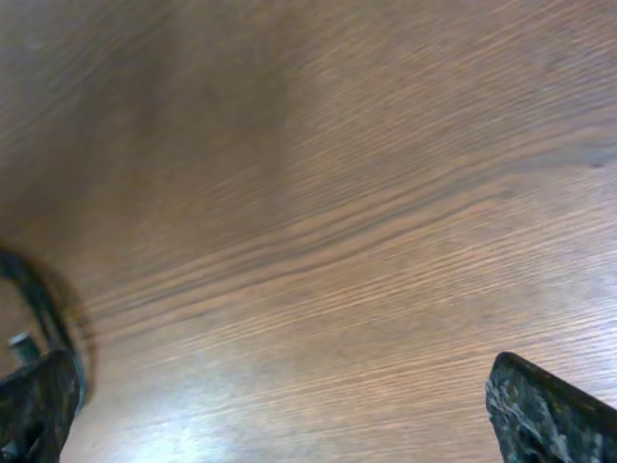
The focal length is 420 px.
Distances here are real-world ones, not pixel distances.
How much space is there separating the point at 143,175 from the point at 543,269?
9.44 inches

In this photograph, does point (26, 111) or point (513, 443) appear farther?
point (26, 111)

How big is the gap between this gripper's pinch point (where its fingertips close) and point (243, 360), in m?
0.190

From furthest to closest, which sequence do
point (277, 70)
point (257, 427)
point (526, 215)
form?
point (257, 427) > point (277, 70) > point (526, 215)

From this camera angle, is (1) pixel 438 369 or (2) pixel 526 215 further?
(1) pixel 438 369

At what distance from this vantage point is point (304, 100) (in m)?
0.230

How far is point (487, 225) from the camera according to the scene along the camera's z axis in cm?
21.2

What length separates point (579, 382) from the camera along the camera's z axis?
0.213 meters

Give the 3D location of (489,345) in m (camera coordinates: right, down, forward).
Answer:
(0.093, 0.059, 0.223)

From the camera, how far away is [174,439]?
0.309 meters

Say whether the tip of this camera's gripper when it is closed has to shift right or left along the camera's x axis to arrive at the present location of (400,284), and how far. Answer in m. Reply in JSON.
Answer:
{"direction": "right", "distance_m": 0.056}

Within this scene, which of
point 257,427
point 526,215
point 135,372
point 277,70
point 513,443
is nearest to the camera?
point 513,443

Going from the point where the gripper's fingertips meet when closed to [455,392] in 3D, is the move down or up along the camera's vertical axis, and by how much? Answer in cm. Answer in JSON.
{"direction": "down", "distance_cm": 5.4}

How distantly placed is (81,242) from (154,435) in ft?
0.520

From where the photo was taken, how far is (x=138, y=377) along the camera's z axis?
12.17 inches

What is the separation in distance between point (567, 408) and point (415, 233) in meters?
0.154

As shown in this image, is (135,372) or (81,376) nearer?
(135,372)

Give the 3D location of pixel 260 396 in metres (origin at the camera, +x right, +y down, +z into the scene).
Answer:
(-0.032, 0.110, 0.275)

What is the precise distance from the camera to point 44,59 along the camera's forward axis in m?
0.283

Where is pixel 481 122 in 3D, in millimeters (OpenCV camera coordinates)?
(82, -52, 205)

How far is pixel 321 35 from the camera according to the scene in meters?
0.220

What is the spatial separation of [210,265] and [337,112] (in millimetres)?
125

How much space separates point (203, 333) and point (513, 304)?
0.189 m

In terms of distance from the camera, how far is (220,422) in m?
0.291

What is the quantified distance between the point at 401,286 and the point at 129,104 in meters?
0.206

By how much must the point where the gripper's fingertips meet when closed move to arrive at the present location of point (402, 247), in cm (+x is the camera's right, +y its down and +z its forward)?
(5.6, -2.6, 13.3)

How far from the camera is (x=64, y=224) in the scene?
30.6cm
